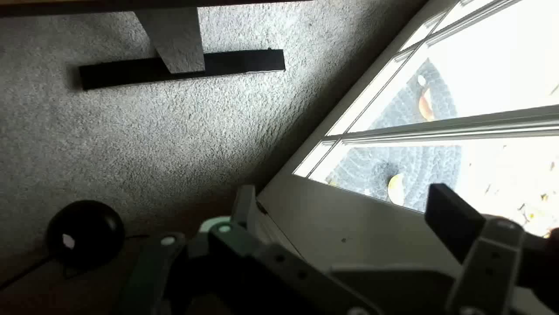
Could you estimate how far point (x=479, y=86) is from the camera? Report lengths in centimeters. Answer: Roughly 109.0 centimeters.
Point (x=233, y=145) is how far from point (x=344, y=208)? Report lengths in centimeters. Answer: Roughly 65.8 centimeters.
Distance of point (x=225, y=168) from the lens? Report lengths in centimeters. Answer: Roughly 112.5 centimeters.
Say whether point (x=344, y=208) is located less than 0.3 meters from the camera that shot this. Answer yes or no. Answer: No.
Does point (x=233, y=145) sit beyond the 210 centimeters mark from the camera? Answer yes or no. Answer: No.
